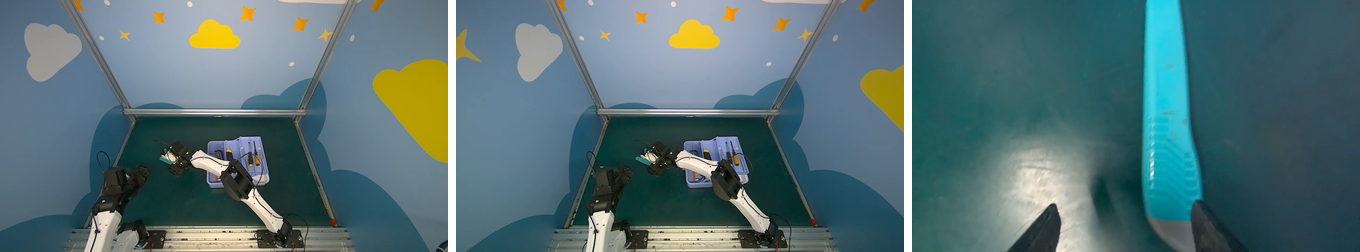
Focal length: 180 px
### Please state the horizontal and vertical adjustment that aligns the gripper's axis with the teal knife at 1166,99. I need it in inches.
1.2 inches to the right / 1.7 inches up

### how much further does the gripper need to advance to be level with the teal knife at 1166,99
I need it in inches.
approximately 1.7 inches

